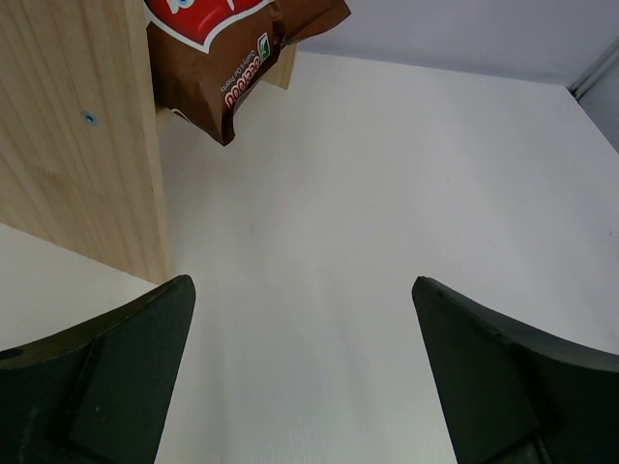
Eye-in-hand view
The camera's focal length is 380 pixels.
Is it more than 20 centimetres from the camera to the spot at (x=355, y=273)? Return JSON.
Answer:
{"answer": true}
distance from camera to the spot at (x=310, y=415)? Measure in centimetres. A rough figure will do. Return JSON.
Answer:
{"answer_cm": 36}
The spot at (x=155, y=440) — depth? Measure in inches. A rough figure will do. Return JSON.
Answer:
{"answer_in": 4}
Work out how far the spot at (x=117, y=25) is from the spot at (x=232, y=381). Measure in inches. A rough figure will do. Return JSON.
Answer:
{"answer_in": 12}
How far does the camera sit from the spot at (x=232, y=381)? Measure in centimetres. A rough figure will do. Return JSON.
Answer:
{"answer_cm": 36}
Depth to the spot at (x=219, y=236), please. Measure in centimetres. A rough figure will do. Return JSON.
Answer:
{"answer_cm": 44}
